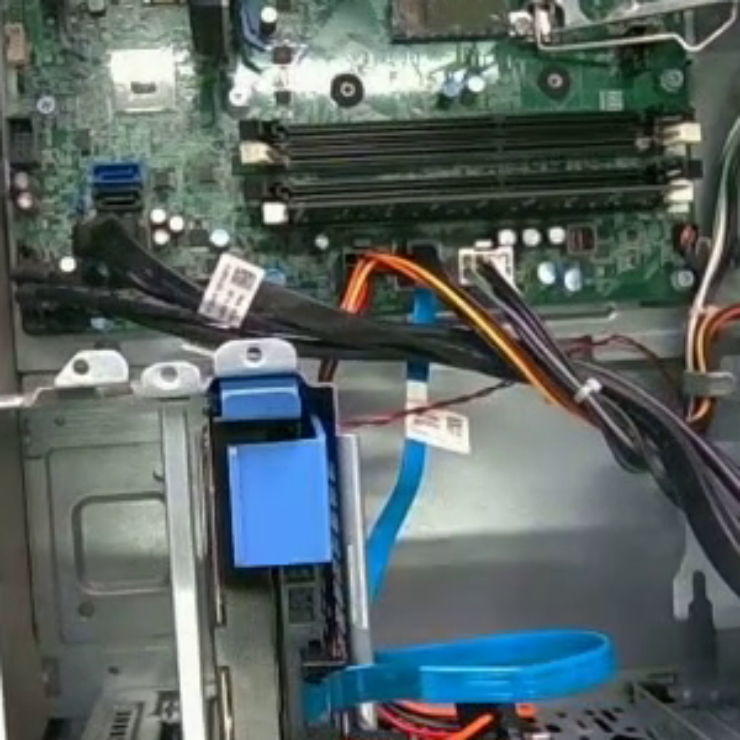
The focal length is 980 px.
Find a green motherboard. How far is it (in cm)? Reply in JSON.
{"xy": [368, 104], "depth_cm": 35.0}
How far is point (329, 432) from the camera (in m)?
0.220
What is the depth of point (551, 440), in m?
0.375
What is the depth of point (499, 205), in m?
0.338
